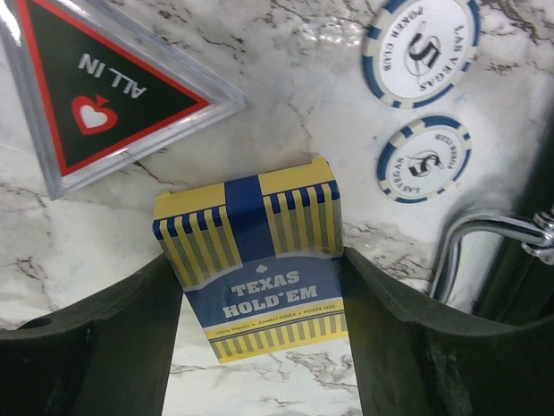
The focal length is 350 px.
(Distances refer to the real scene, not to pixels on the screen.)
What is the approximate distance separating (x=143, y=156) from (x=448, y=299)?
17.4cm

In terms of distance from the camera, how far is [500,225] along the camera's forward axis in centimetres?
15.1

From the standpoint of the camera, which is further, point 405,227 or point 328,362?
point 328,362

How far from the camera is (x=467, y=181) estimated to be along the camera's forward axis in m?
0.158

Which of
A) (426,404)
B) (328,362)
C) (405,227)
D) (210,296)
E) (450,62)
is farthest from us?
(328,362)

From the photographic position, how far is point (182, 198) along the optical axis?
0.419 feet

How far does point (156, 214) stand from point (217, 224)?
2.3cm

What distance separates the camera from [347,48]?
0.371 ft

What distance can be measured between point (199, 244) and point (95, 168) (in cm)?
4.3

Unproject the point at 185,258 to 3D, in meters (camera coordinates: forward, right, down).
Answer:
(0.128, -0.033, 0.019)

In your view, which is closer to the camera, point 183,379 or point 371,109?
point 371,109

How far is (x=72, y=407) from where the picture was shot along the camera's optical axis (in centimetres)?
6.7

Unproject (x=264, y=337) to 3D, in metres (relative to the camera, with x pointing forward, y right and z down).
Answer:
(0.161, -0.006, 0.060)

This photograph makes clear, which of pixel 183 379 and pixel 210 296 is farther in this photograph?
pixel 183 379

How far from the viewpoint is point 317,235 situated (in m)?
0.130

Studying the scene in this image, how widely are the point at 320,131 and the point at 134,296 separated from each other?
83 mm

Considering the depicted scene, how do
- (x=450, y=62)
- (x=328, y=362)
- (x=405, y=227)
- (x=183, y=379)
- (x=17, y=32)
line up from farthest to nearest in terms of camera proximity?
(x=328, y=362), (x=183, y=379), (x=405, y=227), (x=450, y=62), (x=17, y=32)

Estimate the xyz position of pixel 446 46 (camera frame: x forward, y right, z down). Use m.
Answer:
(0.117, 0.057, -0.054)

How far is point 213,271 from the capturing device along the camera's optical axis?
5.26 inches

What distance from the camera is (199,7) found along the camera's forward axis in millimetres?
98

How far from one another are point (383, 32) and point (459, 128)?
53 millimetres

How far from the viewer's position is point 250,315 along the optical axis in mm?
151

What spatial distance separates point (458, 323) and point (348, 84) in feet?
0.276
